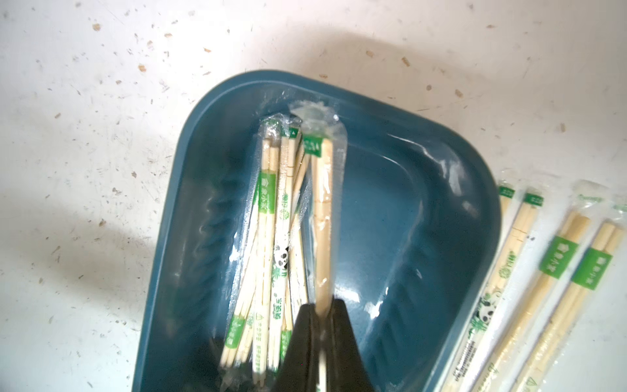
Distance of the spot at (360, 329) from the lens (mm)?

I'd estimate 186 millimeters.

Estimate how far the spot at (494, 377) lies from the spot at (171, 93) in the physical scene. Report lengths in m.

roughly 0.337 meters

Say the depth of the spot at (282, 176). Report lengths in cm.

It's 15.3 centimeters away.

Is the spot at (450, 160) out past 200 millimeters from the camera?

no

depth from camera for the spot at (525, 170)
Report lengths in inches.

The camera is 6.3 inches from the spot at (525, 170).

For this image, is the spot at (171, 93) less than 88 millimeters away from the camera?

no

